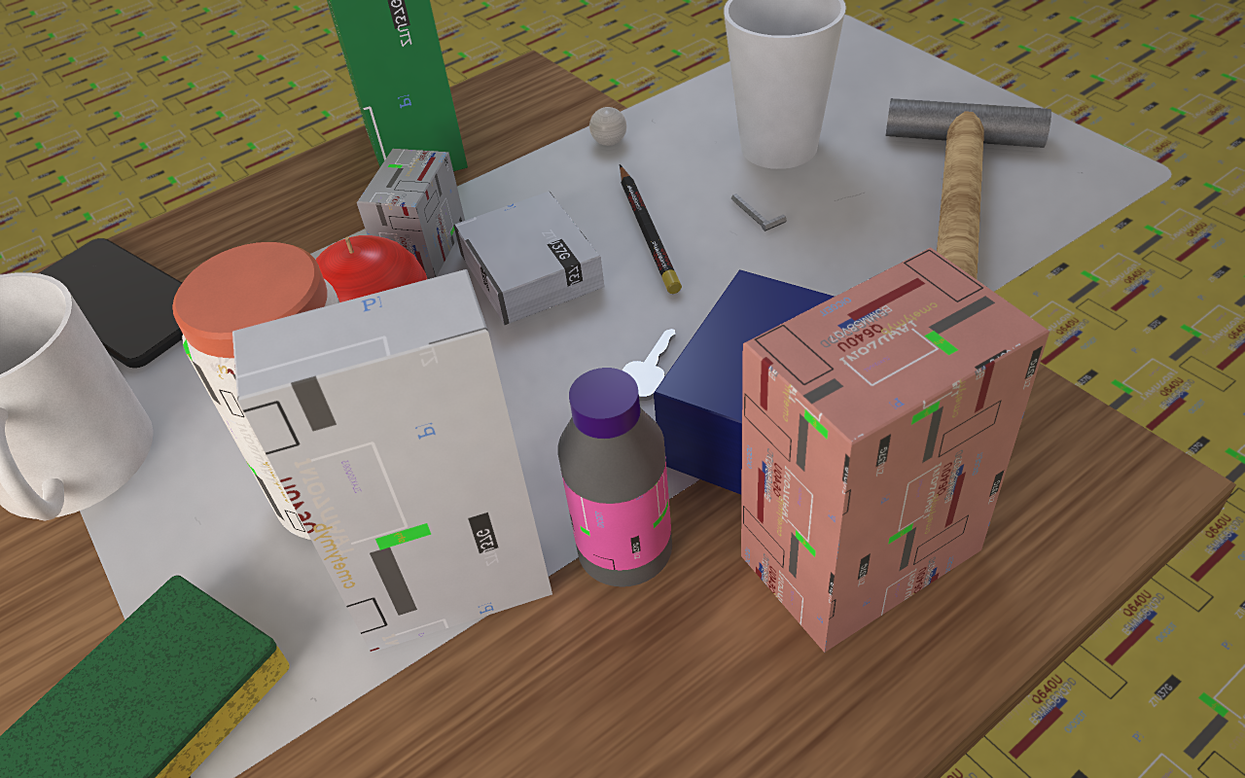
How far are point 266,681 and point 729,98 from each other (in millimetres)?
554

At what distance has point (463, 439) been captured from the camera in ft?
1.321

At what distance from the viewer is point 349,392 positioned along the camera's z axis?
367 mm

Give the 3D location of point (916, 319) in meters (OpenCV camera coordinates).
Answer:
(0.116, -0.027, 0.397)

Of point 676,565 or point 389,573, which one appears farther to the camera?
point 676,565

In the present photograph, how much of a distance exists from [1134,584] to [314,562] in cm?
41.0

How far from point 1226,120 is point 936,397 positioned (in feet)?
7.769

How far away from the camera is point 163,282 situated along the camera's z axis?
0.683 meters

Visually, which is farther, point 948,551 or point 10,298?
point 10,298

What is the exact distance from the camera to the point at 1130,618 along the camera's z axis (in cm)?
146.3

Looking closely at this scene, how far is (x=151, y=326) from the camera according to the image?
0.652m

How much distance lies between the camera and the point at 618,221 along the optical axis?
0.702 metres

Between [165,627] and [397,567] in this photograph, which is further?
[165,627]

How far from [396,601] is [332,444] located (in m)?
0.111

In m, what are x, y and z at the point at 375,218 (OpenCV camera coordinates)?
(-0.158, -0.110, 0.647)

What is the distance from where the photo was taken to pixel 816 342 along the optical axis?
39.3 cm

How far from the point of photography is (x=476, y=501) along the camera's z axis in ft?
1.415

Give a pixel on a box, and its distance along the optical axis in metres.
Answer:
[397, 455], 0.397 metres
